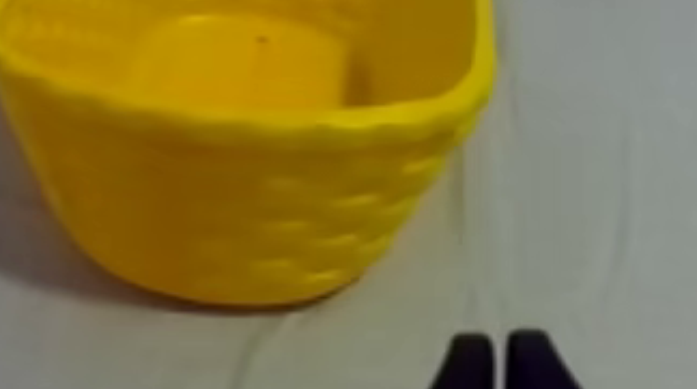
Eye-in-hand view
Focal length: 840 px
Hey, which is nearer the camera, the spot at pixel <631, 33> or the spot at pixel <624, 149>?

the spot at pixel <624, 149>

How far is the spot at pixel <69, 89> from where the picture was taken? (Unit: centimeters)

25.9 centimeters

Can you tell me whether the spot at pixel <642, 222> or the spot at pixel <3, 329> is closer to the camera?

the spot at pixel <3, 329>

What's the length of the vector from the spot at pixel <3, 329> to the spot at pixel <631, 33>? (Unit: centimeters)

45.6 centimeters

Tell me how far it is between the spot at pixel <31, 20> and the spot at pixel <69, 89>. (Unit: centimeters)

8.4 centimeters

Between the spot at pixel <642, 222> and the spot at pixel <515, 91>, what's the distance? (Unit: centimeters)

11.7 centimeters

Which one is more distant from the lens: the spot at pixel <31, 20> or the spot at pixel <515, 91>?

the spot at pixel <515, 91>

